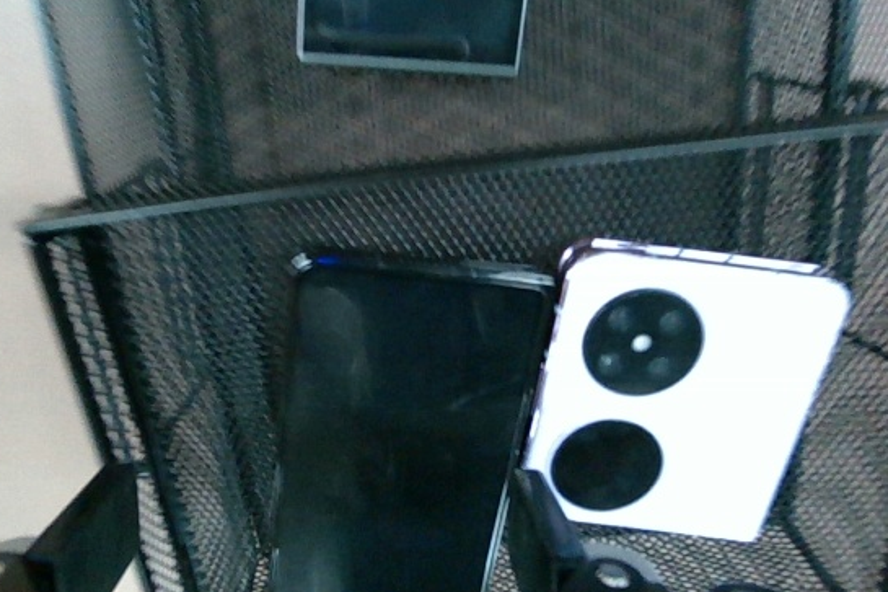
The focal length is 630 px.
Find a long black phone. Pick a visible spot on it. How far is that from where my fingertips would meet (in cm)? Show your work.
Where the fingertips would meet: at (329, 483), depth ≈ 16.4 cm
Long black phone: at (408, 390), depth ≈ 18.8 cm
Forward = object depth - fingertip depth = 18.8 - 16.4 = 2.4 cm
Right of the fingertips ≈ 2.2 cm
Down from the fingertips ≈ -1.9 cm
Total distance = sqrt(forward^2 + right^2 + down^2) = sqrt(2.4^2 + 2.2^2 + (-1.9)^2) = 3.8 cm
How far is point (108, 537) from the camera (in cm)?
13.3
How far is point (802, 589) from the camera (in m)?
0.245
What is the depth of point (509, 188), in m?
0.297
